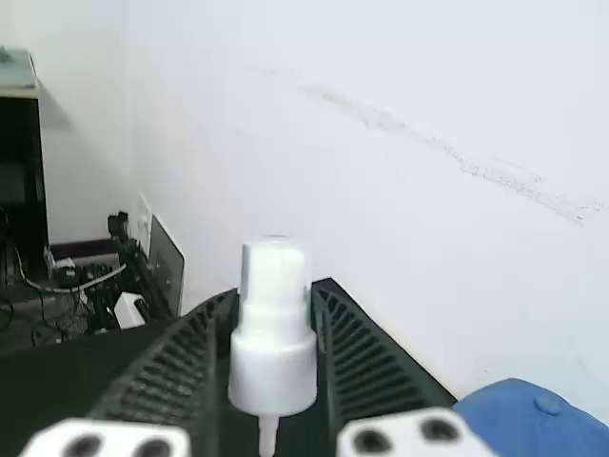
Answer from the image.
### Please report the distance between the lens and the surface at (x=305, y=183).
Roughly 69.4cm

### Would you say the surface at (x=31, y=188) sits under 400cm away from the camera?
Yes

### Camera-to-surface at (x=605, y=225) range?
Roughly 35.0cm

